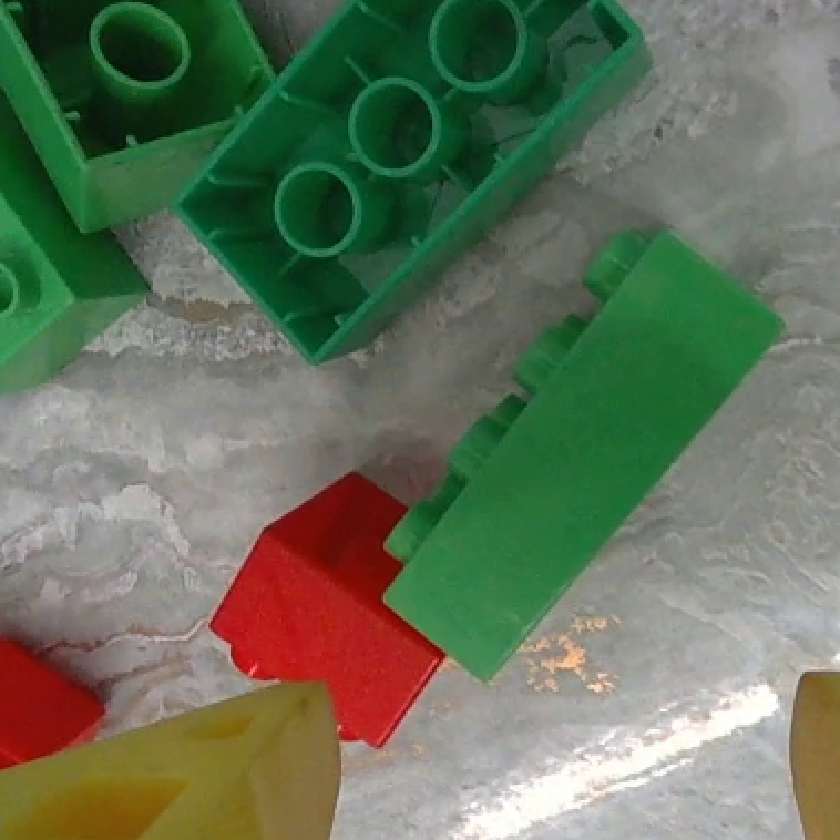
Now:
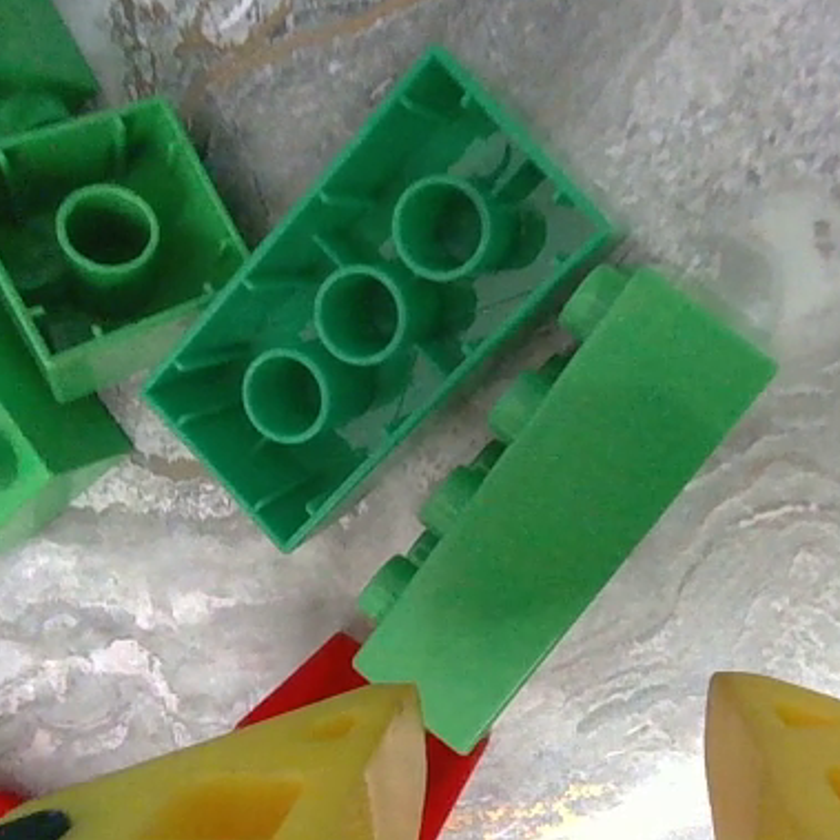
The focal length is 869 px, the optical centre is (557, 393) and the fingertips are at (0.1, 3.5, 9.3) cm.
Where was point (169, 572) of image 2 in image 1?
[183, 416]
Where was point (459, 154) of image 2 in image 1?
out of view
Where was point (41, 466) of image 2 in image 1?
[64, 289]
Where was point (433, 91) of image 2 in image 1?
out of view
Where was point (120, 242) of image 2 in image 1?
[151, 62]
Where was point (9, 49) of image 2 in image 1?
out of view
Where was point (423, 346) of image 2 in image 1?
[450, 168]
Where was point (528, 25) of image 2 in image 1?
out of view
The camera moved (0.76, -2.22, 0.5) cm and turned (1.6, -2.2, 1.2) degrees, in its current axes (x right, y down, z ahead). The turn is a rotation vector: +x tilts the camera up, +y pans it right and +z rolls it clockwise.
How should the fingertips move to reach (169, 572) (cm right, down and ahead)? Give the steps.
Match in image 1: (183, 416)
Lens distortion: small
Without the rotation = (183, 416) rotated by (-1.6, 2.2, -1.2) degrees = (222, 447)
Disparity in y = 447 − 572 = -125 px
Pixels from centre = 447 − 393 = 54 px
Depth = (focal length × move down − pixels from centre × move ahead) / disparity = (869 × (-2.22) − 54 × 0.5) / (-125) = (-1929.18 − 27) / (-125) = -1956.18 / (-125) = 15.6 cm
Right of the camera = (x − centre x) × depth / focal length = (169 − 557) × 15.6 / 869 = -7.0 cm
Down from the camera = (y − centre y) × depth / focal length = (572 − 393) × 15.6 / 869 = 3.2 cm
Offset = (right, down, depth) − fingertips = (-7.0, 3.2, 15.6) − (0.1, 3.5, 9.3) = (-7.1, -0.3, 6.3) cm
Between the fingers? no
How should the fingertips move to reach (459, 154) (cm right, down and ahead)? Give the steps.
Match in image 1: out of view, so can't triangulate
Estimated depth ≈ 12.1 cm
Right of the camera = (x − centre x) × depth / focal length = (459 − 557) × 12.1 / 869 = -1.4 cm
Down from the camera = (y − centre y) × depth / focal length = (154 − 393) × 12.1 / 869 = -3.3 cm
Offset = (right, down, depth) − fingertips = (-1.4, -3.3, 12.1) − (0.1, 3.5, 9.3) = (-1.5, -6.8, 2.8) cm
Between the fingers? no
